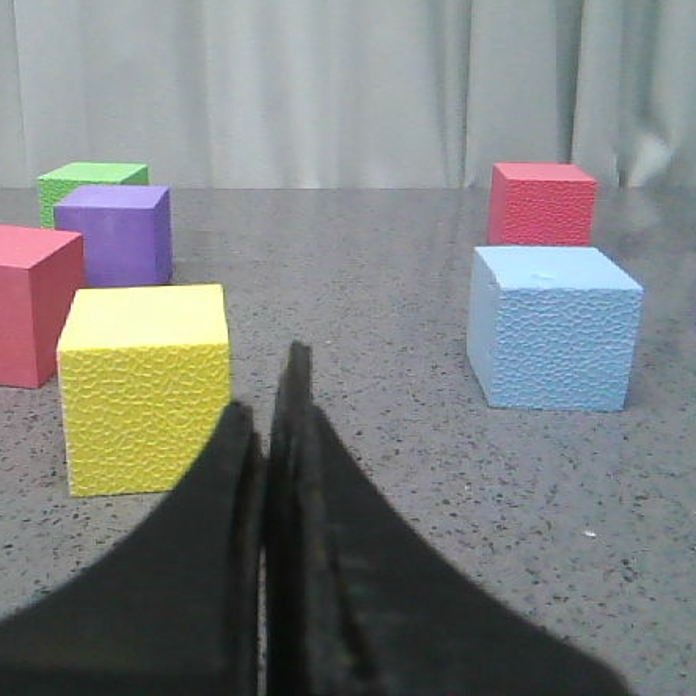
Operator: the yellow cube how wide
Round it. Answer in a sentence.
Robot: Measured across, the yellow cube comes to 2in.
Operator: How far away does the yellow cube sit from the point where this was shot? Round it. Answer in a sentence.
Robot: The camera is separated from the yellow cube by 11in.
